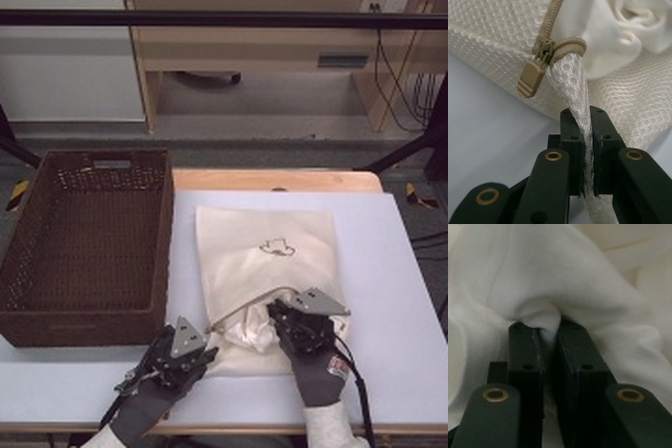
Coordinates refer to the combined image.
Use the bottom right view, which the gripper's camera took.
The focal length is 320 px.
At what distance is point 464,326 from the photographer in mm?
106

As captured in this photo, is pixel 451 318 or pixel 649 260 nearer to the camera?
pixel 451 318

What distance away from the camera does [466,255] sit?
0.110 m

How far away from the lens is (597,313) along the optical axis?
10.7cm

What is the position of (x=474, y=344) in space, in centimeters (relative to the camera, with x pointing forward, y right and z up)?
(10.3, -2.9, -0.3)

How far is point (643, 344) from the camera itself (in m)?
0.102

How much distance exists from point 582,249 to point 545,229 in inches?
0.54

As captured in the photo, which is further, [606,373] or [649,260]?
[649,260]

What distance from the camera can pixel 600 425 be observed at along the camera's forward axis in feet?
0.262

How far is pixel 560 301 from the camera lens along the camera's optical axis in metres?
0.103

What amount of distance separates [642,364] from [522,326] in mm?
40

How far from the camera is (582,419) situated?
0.080m

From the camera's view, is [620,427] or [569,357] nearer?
[620,427]

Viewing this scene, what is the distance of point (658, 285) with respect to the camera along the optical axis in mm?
150

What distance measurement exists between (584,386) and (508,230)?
55 mm

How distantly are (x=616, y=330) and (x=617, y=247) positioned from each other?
0.164ft

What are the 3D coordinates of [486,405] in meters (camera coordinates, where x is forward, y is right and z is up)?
(0.066, -0.016, -0.015)
